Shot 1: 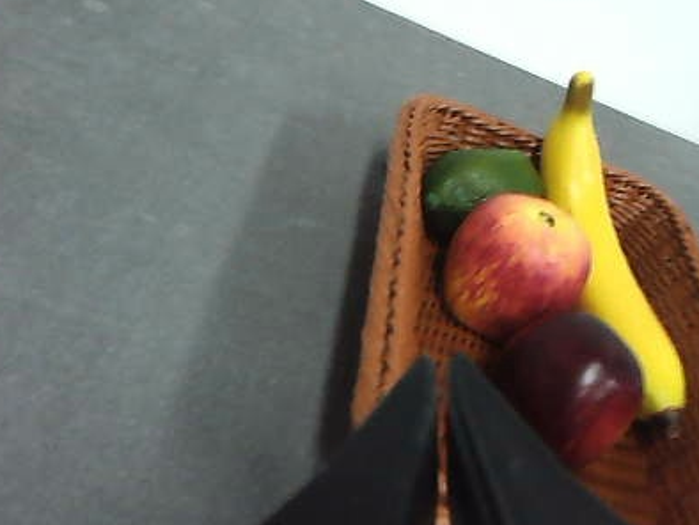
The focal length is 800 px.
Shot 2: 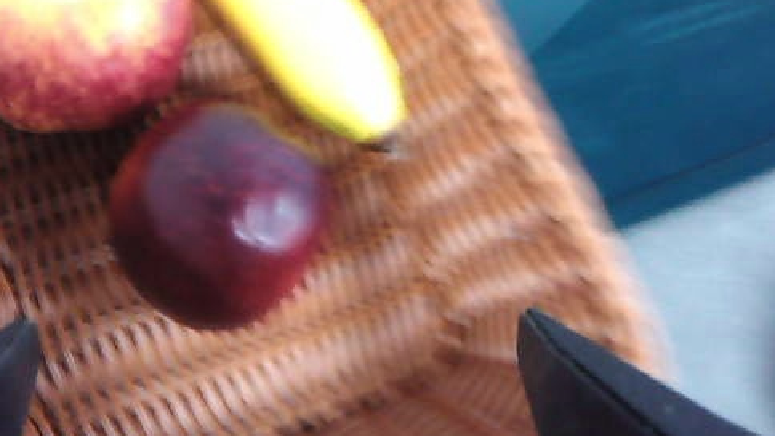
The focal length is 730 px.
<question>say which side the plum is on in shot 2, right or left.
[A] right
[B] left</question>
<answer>B</answer>
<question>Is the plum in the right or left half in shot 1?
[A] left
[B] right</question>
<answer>B</answer>
